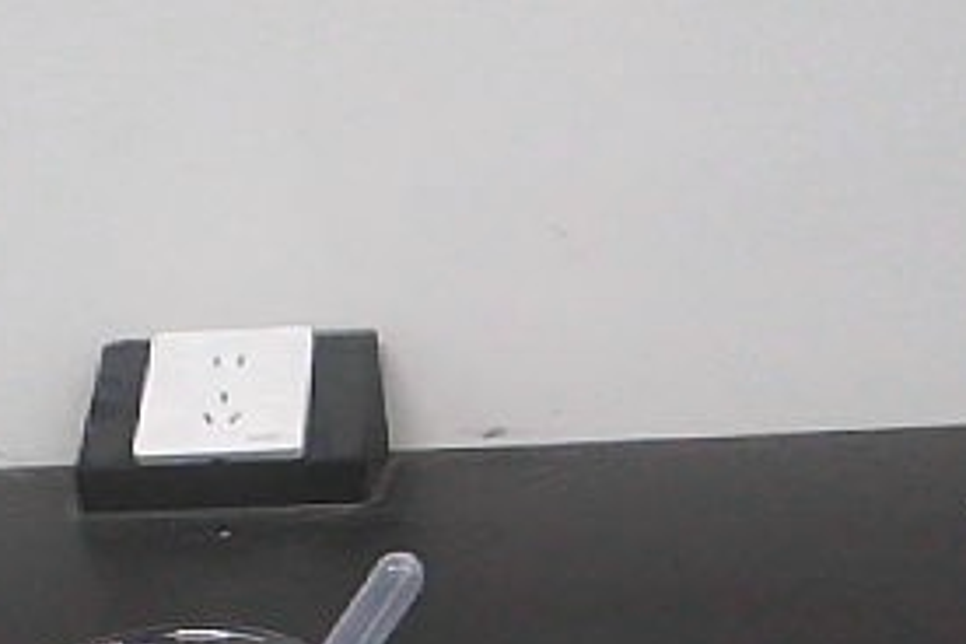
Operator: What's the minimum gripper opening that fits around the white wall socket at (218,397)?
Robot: Just about 8.4 cm.
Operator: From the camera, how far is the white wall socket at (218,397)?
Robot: Its depth is about 86.0 cm.
